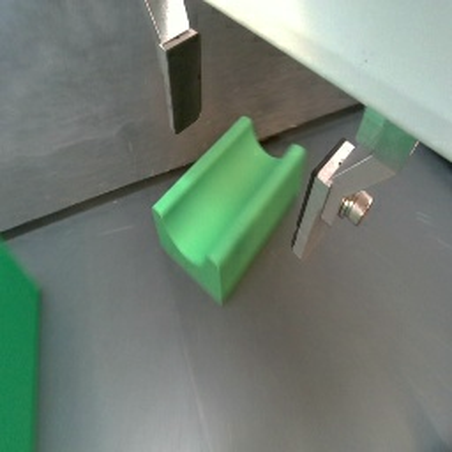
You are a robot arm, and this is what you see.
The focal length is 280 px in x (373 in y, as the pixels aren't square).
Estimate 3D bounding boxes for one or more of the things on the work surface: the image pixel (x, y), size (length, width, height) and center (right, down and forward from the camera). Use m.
1. green plastic block: [218, 218], [0.100, 0.058, 0.036], [0.006, -0.012, 0.205] m

